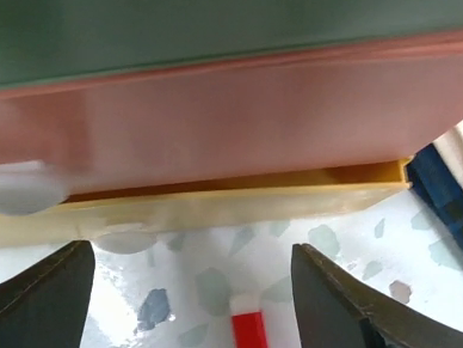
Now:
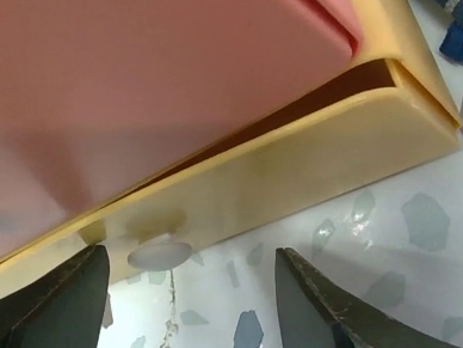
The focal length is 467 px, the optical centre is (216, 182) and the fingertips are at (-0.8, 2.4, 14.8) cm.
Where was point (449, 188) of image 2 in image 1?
[344, 226]
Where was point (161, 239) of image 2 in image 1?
[131, 226]
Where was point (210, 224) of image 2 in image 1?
[166, 222]
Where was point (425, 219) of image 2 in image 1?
[323, 243]
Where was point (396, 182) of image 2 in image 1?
[311, 217]
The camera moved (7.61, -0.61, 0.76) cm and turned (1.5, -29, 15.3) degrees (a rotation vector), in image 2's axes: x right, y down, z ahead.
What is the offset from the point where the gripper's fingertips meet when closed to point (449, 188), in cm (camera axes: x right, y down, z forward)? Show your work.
In image 1: (344, 226)
Lens distortion: small
With the camera's turn undone = (344, 226) rotated by (-1.5, 29, -15.3) degrees = (683, 169)
Disparity in x = 683 − 449 = 234 px
Pixels from centre = 683 − 216 = 467 px
Depth = (focal length × move right − pixels from centre × move ahead) / disparity = (467 × 7.61 − 467 × 0.76) / 234 = (3553.87 − 354.92) / 234 = 3198.95 / 234 = 13.7 cm
Right of the camera = (x − centre x) × depth / focal length = (449 − 216) × 13.7 / 467 = 6.8 cm
Down from the camera = (y − centre y) × depth / focal length = (188 − 182) × 13.7 / 467 = 0.2 cm
From the fingertips = (right, down, depth) − fingertips = (6.8, 0.2, 13.7) − (-0.8, 2.4, 14.8) = (7.6, -2.2, -1.1) cm
Between the fingers? no
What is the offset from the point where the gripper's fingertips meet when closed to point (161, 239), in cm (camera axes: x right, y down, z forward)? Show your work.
In image 1: (131, 226)
Lens distortion: small
With the camera's turn undone = (131, 226) rotated by (-1.5, 29, -15.3) degrees = (389, 230)
Disparity in x = 389 − 161 = 228 px
Pixels from centre = 389 − 216 = 173 px
Depth = (focal length × move right − pixels from centre × move ahead) / disparity = (467 × 7.61 − 173 × 0.76) / 228 = (3553.87 − 131.48) / 228 = 3422.39 / 228 = 15.0 cm
Right of the camera = (x − centre x) × depth / focal length = (161 − 216) × 15.0 / 467 = -1.8 cm
Down from the camera = (y − centre y) × depth / focal length = (239 − 182) × 15.0 / 467 = 1.8 cm
From the fingertips = (right, down, depth) − fingertips = (-1.8, 1.8, 15.0) − (-0.8, 2.4, 14.8) = (-1.0, -0.6, 0.2) cm
Between the fingers? maybe
